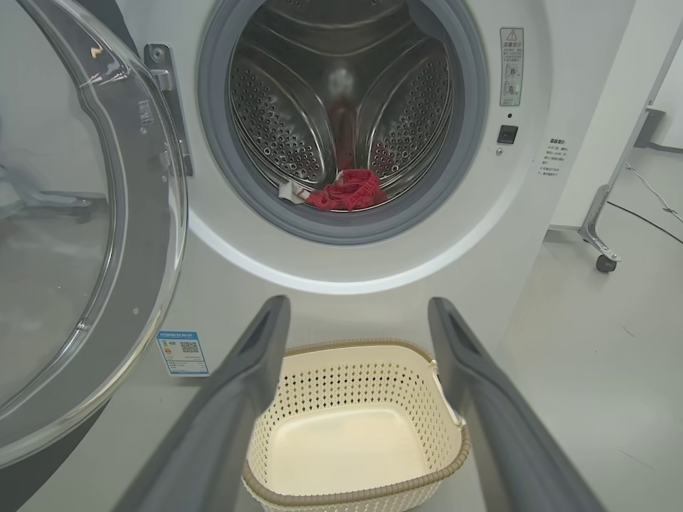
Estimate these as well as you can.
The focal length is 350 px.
Is the clothes seen at (346, 193) more than 0.22 m from where the picture was taken? (Y/N)
Y
Is the point at (614, 40) more than 0.64 m from where the picture was taken? (Y/N)
N
Is the point at (47, 220) more than 0.1 m from where the picture was taken? (Y/N)
Y
Is the point at (274, 223) more than 0.2 m from where the picture was taken? (Y/N)
Y
Is the point at (207, 244) more than 0.7 m from where the picture was taken? (Y/N)
N
